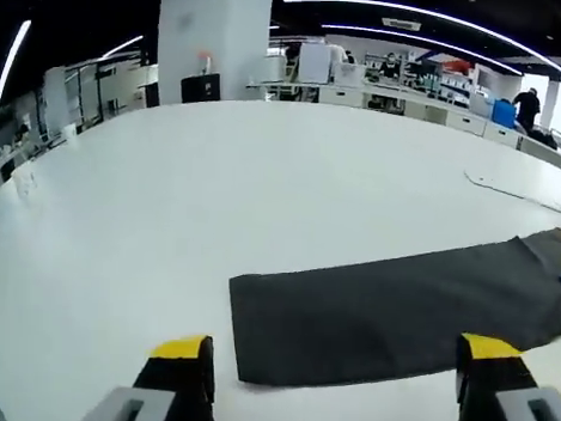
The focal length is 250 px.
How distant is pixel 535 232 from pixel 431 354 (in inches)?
11.57

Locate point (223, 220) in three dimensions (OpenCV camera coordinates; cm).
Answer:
(-6.2, 1.0, 26.7)

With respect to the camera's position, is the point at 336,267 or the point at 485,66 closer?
the point at 336,267

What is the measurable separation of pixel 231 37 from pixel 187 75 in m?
0.594

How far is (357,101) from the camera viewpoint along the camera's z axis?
6.621 feet

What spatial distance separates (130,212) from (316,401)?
0.991 feet

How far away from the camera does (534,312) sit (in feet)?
0.402

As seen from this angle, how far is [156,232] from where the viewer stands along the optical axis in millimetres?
253

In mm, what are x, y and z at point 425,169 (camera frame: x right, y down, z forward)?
(257, -81, 400)

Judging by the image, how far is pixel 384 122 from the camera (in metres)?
0.726

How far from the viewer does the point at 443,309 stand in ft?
0.496

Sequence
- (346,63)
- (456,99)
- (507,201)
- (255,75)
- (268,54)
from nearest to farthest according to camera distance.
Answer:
(507,201), (346,63), (255,75), (268,54), (456,99)

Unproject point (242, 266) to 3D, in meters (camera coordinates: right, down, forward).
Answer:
(-0.033, 0.046, 0.209)

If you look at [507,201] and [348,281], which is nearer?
[348,281]

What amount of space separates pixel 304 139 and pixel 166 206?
12.92 inches

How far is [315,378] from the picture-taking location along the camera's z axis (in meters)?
0.123

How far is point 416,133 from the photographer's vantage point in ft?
2.094

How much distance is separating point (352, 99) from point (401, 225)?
2090 mm

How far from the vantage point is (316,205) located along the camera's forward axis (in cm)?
29.0

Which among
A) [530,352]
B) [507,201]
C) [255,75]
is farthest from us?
[255,75]

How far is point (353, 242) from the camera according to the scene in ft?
0.753

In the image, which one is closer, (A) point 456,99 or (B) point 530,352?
(B) point 530,352

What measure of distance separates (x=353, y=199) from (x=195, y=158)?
11.67 inches
